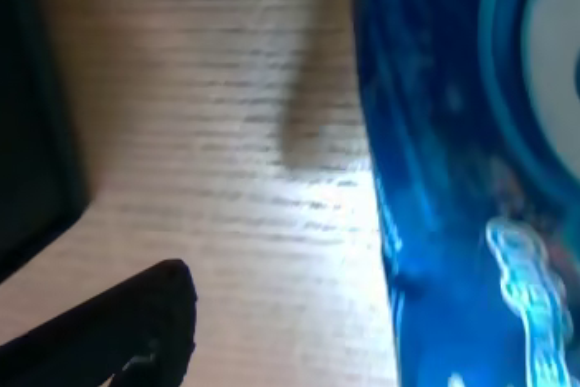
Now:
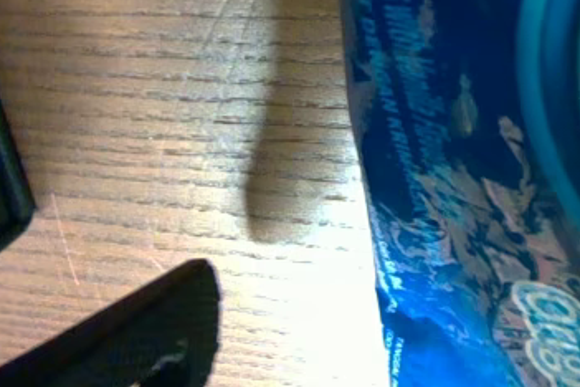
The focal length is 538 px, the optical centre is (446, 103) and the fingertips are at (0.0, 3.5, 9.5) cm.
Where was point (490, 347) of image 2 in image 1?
[470, 287]
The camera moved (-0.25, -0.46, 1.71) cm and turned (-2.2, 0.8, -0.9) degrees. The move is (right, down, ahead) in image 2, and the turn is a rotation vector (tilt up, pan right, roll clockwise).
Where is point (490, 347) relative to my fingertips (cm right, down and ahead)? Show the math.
Match in image 1: (470, 287)
Lens distortion: small
Without the rotation = (470, 287) rotated by (2.2, -0.8, 0.9) degrees = (460, 264)
Shift in y = 264 - 347 = -83 px
Pixels from centre = 264 - 103 = 161 px
Depth = (focal length * move down - pixels from centre * move ahead) / shift = (538 * (-0.46) - 161 * 1.71) / (-83) = (-247.48 - 275.31) / (-83) = -522.79 / (-83) = 6.3 cm
Right of the camera = (x - centre x) * depth / focal length = (490 - 446) * 6.3 / 538 = 0.5 cm
Down from the camera = (y - centre y) * depth / focal length = (347 - 103) * 6.3 / 538 = 2.9 cm
Offset = (right, down, depth) - fingertips = (0.5, 2.9, 6.3) - (0.0, 3.5, 9.5) = (0.5, -0.6, -3.2) cm
Between the fingers? no
